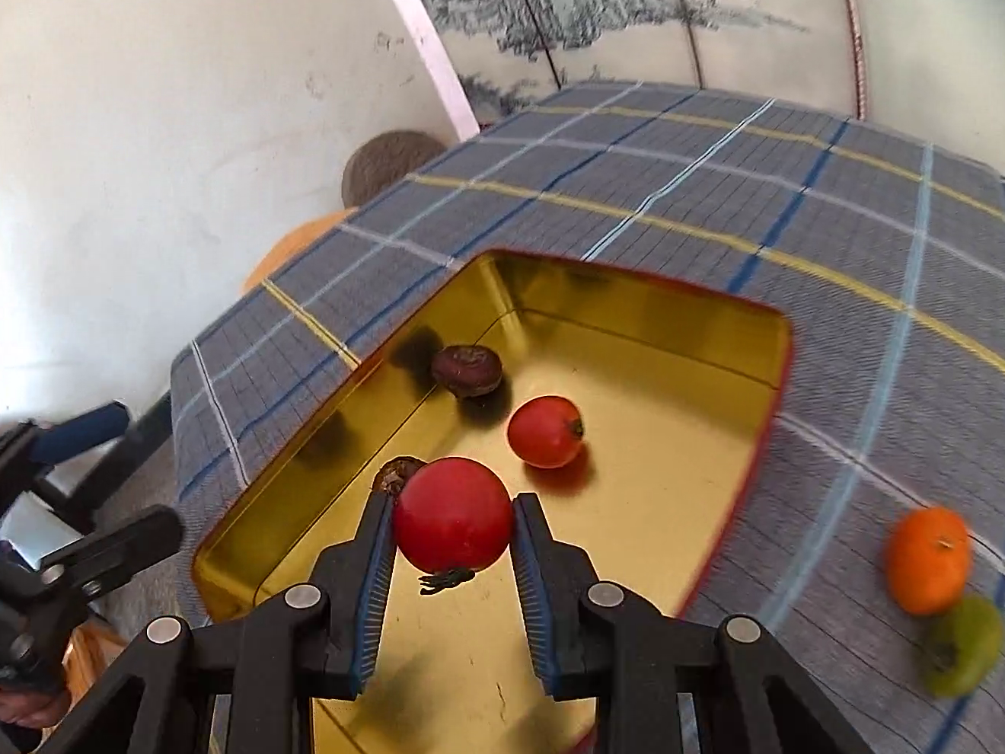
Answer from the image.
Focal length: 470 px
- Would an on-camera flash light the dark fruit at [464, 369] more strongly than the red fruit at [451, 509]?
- No
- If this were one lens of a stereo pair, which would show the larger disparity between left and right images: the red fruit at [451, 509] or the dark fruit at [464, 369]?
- The red fruit
